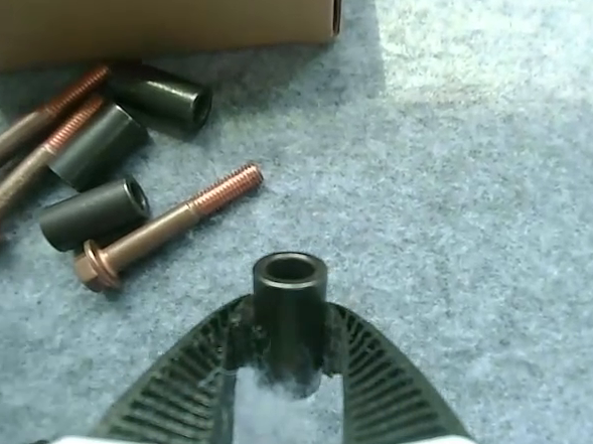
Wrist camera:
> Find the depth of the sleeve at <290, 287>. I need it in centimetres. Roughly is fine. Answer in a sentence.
I'd estimate 11 cm.
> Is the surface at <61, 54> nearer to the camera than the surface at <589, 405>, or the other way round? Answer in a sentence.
The surface at <589, 405> is closer.
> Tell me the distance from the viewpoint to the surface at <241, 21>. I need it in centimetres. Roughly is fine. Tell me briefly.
Close to 17 cm.
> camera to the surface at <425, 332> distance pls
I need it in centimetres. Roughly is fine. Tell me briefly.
17 cm or so.
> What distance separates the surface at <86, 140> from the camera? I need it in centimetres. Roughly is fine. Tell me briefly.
About 17 cm from the camera.
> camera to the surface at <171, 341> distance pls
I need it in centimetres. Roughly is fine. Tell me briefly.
Maybe 17 cm.
